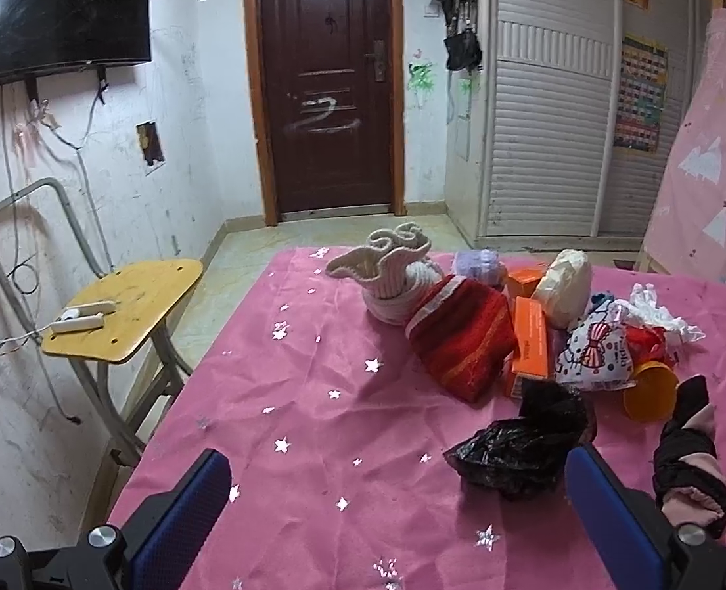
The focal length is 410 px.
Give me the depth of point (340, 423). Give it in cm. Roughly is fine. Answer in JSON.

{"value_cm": 24}

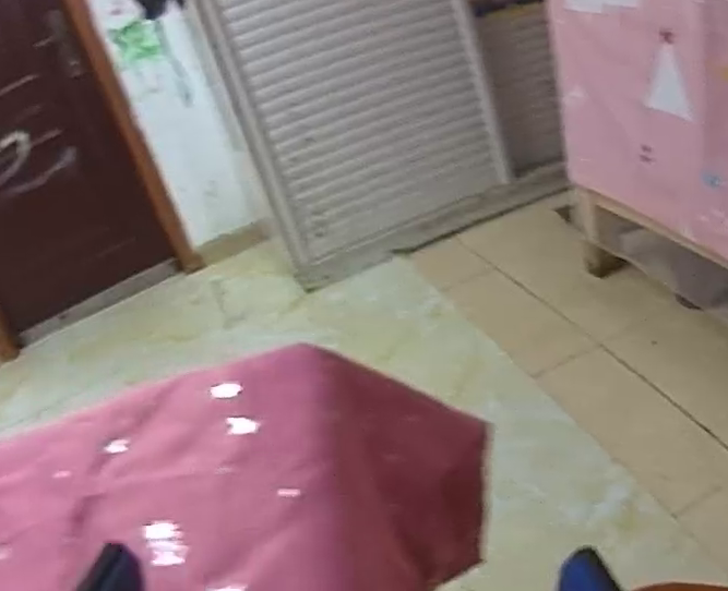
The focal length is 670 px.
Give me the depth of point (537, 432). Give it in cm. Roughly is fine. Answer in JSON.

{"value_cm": 130}

